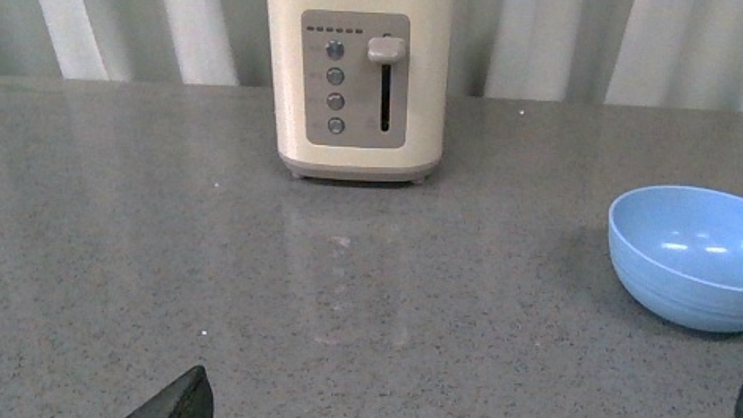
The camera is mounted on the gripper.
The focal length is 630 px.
Operator: What forward advance puts the fingertips level with the blue bowl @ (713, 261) (cm)? Number only.
Robot: 31.2
Operator: how far left or right do the fingers have to go to be in line with the blue bowl
I need it in cm. Number only. Count right as positive.
Robot: 21.1
